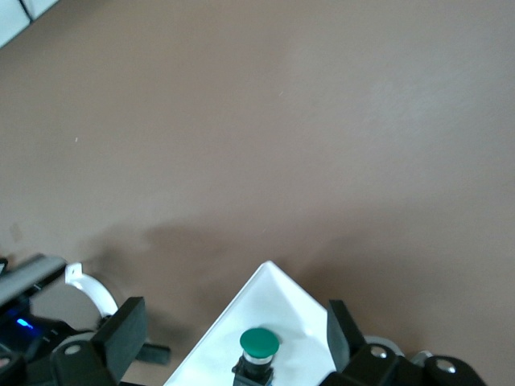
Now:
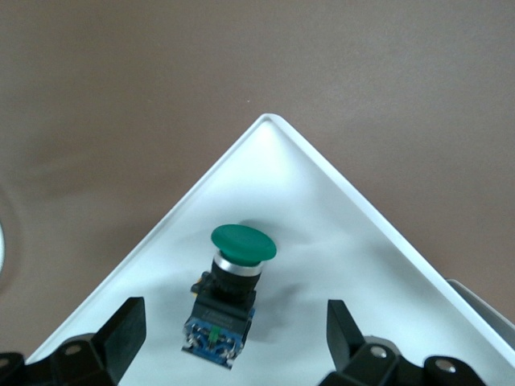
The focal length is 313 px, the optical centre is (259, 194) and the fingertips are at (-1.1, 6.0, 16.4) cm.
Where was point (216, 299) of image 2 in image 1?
[246, 377]
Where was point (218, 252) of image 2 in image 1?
[244, 350]
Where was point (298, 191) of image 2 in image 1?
[290, 307]
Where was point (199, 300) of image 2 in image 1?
[236, 377]
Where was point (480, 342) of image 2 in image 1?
out of view
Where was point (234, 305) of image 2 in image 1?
[256, 381]
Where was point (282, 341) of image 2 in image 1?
out of view
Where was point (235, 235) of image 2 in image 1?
[253, 338]
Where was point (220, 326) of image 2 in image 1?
out of view
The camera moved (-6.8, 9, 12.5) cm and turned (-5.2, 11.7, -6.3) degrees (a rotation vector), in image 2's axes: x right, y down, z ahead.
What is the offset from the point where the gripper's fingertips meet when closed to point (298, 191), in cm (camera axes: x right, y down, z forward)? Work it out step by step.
In image 1: (290, 307)
Lens distortion: small
Corrected for the turn = (290, 307) rotated by (5.2, -11.7, 6.3) degrees = (215, 275)
Shift in y = 275 - 191 = 84 px
Pixels from centre = 275 - 194 = 81 px
Depth = (focal length * move down - pixels from centre * move ahead) / shift = (313 * 9 - 81 * 12.5) / 84 = (2817 - 1012.5) / 84 = 1804.5 / 84 = 21.5 cm
Right of the camera = (x - centre x) * depth / focal length = (298 - 259) * 21.5 / 313 = 2.7 cm
Down from the camera = (y - centre y) * depth / focal length = (191 - 194) * 21.5 / 313 = -0.2 cm
From the fingertips = (right, down, depth) - fingertips = (2.7, -0.2, 21.5) - (-1.1, 6.0, 16.4) = (3.8, -6.2, 5.1) cm
Would the fingertips close on that exact spot? no
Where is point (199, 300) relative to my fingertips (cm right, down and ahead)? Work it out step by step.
In image 1: (236, 377)
Lens distortion: too large to triangulate
Depth ~ 19.4 cm
Right of the camera = (x - centre x) * depth / focal length = (199 - 259) * 19.4 / 313 = -3.7 cm
Down from the camera = (y - centre y) * depth / focal length = (300 - 194) * 19.4 / 313 = 6.6 cm
From the fingertips = (right, down, depth) - fingertips = (-3.7, 6.6, 19.4) - (-1.1, 6.0, 16.4) = (-2.6, 0.6, 3.0) cm
Would the fingertips close on that exact spot? no
